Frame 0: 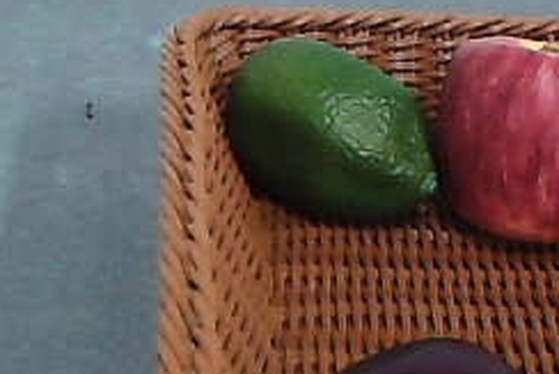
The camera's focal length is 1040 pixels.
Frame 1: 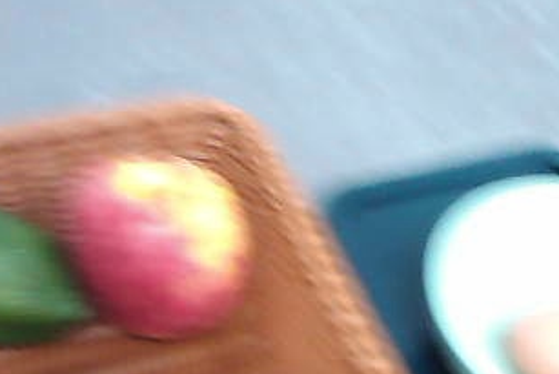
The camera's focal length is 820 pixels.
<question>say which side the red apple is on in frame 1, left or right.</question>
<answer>left</answer>
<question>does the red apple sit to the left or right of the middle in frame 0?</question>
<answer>right</answer>
